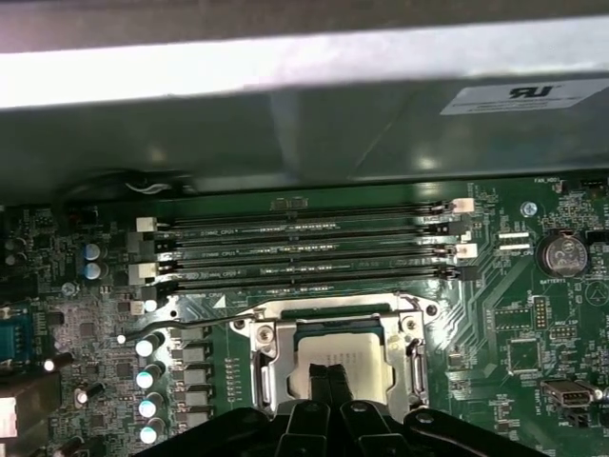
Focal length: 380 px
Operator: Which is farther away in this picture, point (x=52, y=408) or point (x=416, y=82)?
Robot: point (x=52, y=408)
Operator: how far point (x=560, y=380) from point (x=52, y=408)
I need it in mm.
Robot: ~247mm
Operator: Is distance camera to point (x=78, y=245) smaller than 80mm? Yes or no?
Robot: no
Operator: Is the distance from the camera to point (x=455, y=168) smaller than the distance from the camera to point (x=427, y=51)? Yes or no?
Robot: no
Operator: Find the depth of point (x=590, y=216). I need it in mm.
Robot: ~187mm
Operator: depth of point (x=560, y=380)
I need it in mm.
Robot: ~184mm
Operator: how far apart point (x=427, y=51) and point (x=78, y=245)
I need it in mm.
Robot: ~193mm
